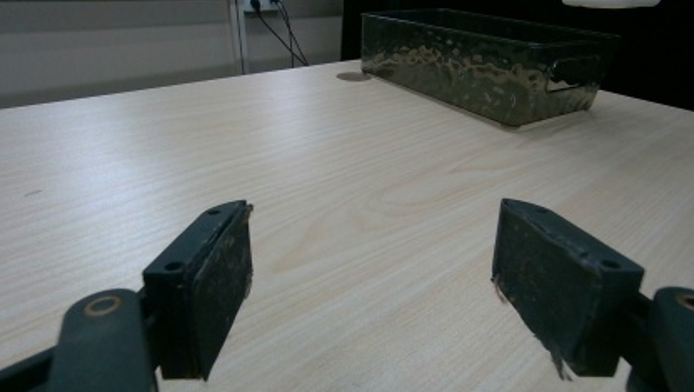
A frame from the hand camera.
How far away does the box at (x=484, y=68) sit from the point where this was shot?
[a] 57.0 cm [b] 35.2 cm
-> b
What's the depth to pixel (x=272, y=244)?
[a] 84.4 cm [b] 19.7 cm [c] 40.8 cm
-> b
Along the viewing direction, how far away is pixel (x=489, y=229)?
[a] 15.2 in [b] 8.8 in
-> b
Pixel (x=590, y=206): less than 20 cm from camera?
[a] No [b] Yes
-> a
